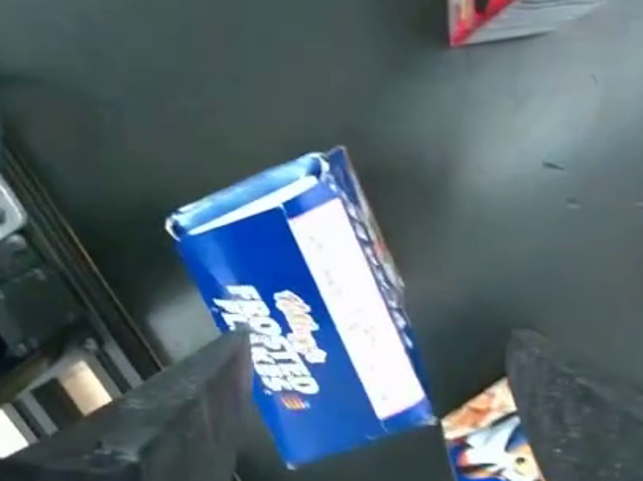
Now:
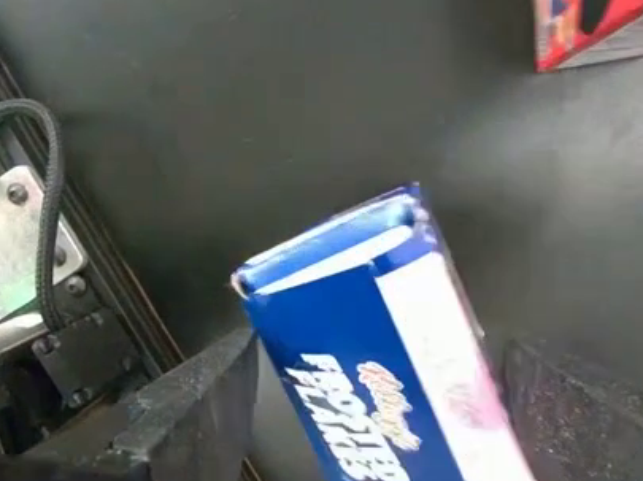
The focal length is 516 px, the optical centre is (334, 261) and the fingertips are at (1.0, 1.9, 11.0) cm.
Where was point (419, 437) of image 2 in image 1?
[325, 351]
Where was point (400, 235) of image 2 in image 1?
[308, 184]
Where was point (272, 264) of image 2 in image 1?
[201, 210]
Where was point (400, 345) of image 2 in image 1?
[309, 275]
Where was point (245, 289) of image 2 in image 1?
[177, 232]
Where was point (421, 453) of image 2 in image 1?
[327, 365]
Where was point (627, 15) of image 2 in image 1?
[503, 0]
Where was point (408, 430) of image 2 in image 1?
[316, 346]
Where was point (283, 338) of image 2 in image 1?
[210, 273]
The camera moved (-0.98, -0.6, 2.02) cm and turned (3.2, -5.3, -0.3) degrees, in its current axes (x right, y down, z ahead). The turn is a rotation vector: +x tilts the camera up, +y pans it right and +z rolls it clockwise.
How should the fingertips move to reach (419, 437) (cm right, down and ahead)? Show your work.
Same point in image 1: (325, 351)
Lens distortion: small
Corrected for the turn = (325, 351) rotated by (-3.2, 5.3, 0.3) degrees = (372, 381)
Parallax in y = 381 - 437 = -56 px
Pixels from centre = 381 - 261 = 120 px
Depth = (focal length * move down - pixels from centre * move ahead) / parallax = (516 * (-0.6) - 120 * 2.02) / (-56) = (-309.6 - 242.4) / (-56) = -552 / (-56) = 9.9 cm
Right of the camera = (x - centre x) * depth / focal length = (419 - 334) * 9.9 / 516 = 1.6 cm
Down from the camera = (y - centre y) * depth / focal length = (437 - 261) * 9.9 / 516 = 3.4 cm
Offset = (right, down, depth) - fingertips = (1.6, 3.4, 9.9) - (1.0, 1.9, 11.0) = (0.6, 1.5, -1.1) cm
Between the fingers? maybe
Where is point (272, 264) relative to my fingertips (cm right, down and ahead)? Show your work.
Same point in image 1: (201, 210)
Lens distortion: small
Corrected for the turn = (201, 210) rotated by (-3.2, 5.3, 0.3) degrees = (251, 239)
Parallax in y = 239 - 264 = -25 px
Pixels from centre = 239 - 261 = -22 px
Depth = (focal length * move down - pixels from centre * move ahead) / parallax = (516 * (-0.6) - (-22) * 2.02) / (-25) = (-309.6 - (-44.44)) / (-25) = -265.16 / (-25) = 10.6 cm
Right of the camera = (x - centre x) * depth / focal length = (272 - 334) * 10.6 / 516 = -1.3 cm
Down from the camera = (y - centre y) * depth / focal length = (264 - 261) * 10.6 / 516 = 0.1 cm
Offset = (right, down, depth) - fingertips = (-1.3, 0.1, 10.6) - (1.0, 1.9, 11.0) = (-2.3, -1.8, -0.4) cm
Between the fingers? no
